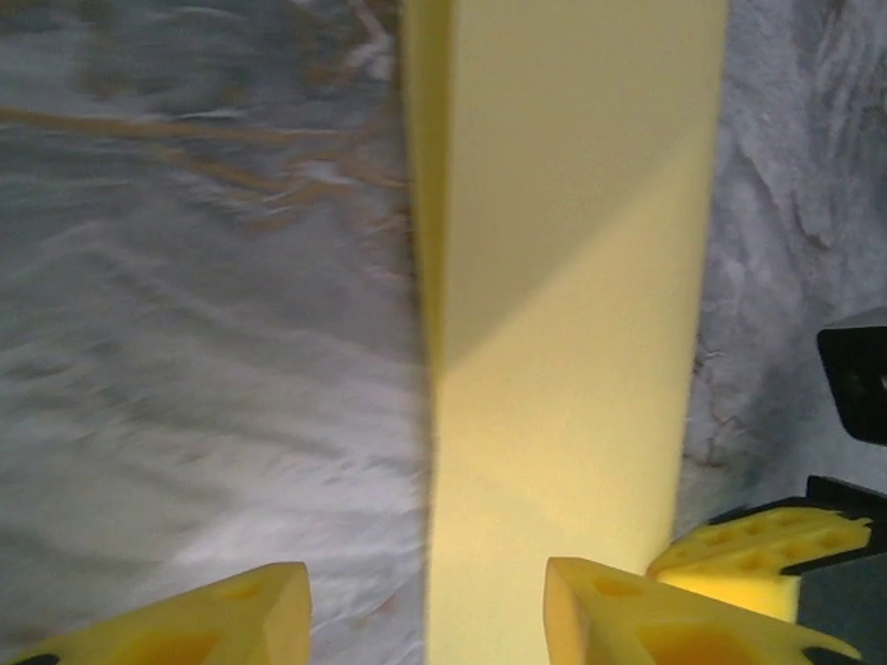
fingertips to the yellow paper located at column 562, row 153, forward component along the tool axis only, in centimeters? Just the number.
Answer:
7.2
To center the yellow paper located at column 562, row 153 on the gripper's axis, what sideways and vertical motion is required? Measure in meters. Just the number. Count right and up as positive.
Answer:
[+0.031, +0.057]
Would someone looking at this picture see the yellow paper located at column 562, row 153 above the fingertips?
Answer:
yes
